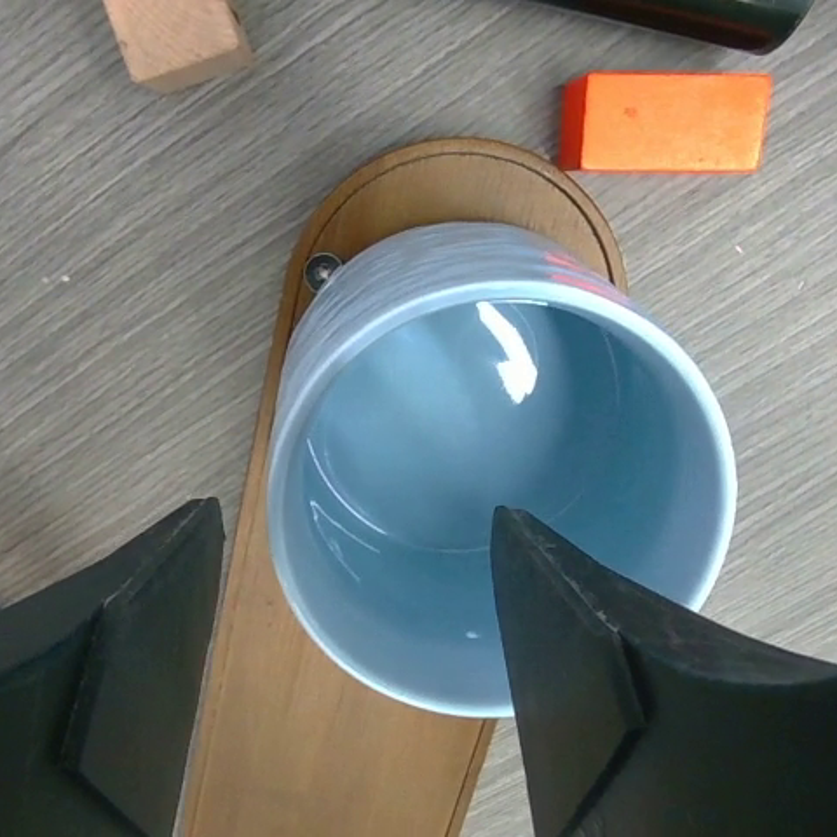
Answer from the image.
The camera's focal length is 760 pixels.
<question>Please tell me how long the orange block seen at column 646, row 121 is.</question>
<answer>53 mm.</answer>
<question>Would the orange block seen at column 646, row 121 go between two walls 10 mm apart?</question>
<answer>No.</answer>
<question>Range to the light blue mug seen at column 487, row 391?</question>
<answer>223 mm.</answer>
